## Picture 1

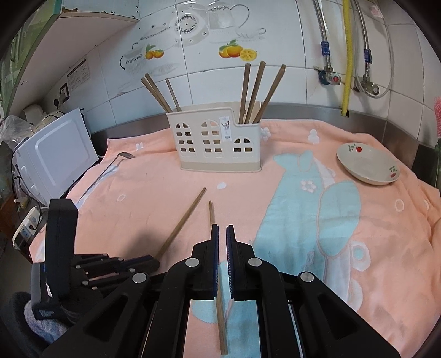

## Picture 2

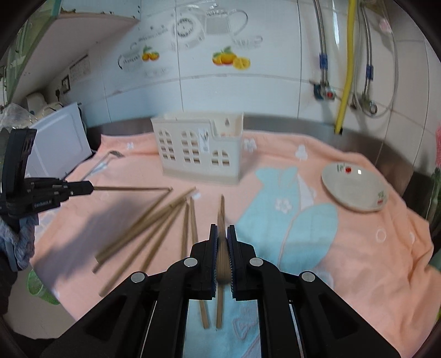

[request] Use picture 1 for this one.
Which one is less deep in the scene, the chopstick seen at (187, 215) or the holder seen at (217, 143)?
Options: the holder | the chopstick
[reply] the chopstick
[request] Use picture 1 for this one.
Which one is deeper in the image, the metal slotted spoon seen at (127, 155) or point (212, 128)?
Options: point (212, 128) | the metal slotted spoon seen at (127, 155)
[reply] the metal slotted spoon seen at (127, 155)
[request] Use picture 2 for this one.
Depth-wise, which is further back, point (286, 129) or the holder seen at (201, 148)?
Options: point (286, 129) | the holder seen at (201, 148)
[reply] point (286, 129)
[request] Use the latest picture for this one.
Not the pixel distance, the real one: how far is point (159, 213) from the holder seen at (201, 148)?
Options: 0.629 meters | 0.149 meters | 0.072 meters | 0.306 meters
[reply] 0.149 meters
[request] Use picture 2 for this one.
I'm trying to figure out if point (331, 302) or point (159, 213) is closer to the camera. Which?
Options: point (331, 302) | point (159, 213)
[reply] point (331, 302)
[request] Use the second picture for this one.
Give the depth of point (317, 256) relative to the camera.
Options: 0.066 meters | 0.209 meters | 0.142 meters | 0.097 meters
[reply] 0.209 meters
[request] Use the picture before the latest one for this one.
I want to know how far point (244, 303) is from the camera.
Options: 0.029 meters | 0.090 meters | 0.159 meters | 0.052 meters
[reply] 0.159 meters
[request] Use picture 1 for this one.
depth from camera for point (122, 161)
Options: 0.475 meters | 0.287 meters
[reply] 0.475 meters
